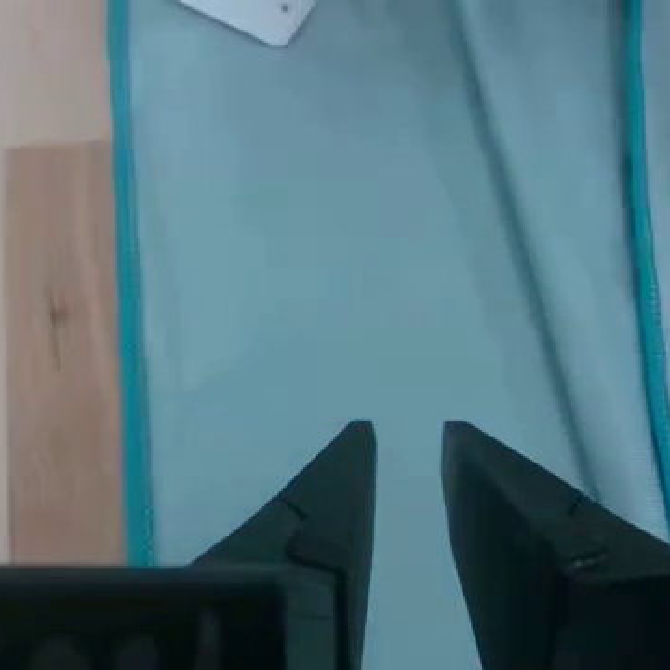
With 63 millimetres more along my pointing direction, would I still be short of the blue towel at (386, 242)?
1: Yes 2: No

1

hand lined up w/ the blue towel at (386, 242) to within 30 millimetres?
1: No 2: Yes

2

